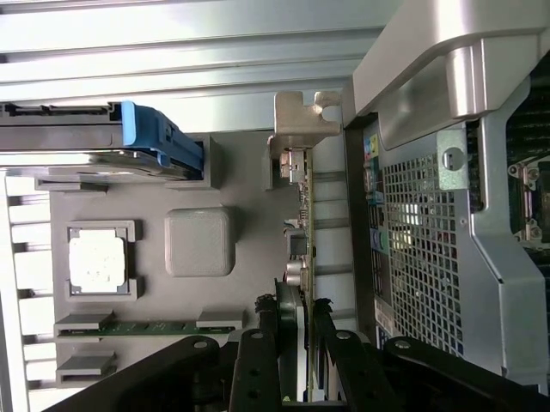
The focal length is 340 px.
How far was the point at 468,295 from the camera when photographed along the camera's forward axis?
0.14 m

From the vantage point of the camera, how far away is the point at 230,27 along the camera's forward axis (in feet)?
0.93

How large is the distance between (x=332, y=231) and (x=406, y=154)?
0.11m

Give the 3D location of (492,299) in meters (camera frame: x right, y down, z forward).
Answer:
(0.082, 0.034, 0.125)

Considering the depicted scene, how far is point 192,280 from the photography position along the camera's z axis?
0.930ft

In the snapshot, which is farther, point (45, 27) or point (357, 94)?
point (45, 27)

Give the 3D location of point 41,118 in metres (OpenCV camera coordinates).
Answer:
(-0.090, -0.036, 0.130)

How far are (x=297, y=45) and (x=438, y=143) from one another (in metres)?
0.19

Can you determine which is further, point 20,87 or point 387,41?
point 20,87

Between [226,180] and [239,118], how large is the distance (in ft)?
0.18

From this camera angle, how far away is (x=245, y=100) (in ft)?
0.94

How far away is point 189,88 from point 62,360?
25.4cm

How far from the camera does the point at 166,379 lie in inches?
3.34

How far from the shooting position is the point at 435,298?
0.559 ft

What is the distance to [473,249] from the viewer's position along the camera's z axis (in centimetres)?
13.5

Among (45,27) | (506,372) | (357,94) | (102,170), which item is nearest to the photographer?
(506,372)

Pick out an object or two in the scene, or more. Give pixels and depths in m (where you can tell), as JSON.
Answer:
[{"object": "gpu", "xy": [307, 227]}, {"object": "gray fixture tray", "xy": [250, 184], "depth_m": 0.283}, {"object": "open computer case", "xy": [421, 249], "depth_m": 0.183}]

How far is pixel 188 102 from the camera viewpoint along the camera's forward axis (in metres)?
0.29
